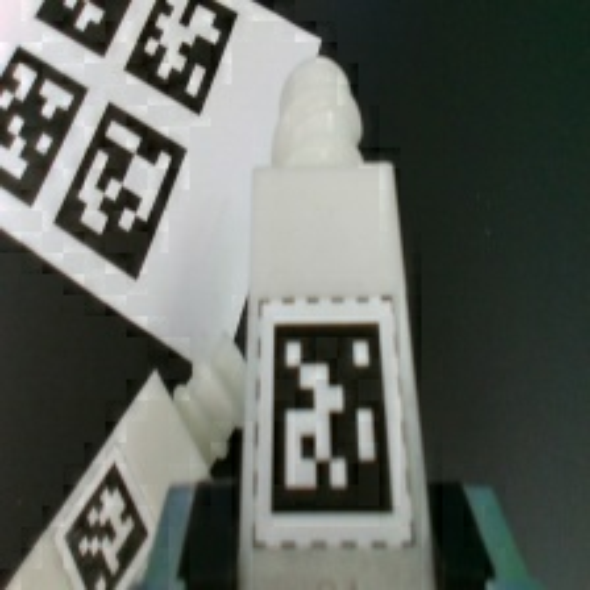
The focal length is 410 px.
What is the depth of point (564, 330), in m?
0.196
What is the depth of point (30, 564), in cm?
13.4
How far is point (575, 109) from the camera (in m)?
0.236
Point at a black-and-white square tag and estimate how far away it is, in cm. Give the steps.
Pixel: (114, 204)
Edges: (80, 171), (164, 209)
Span in pixels = sqrt((164 - 80)^2 + (209 - 171)^2) = 92 px
Actual span: about 4.5 cm
Depth = focal length * actual span / span in pixels = 410 * 4.5 / 92 = 20.1 cm
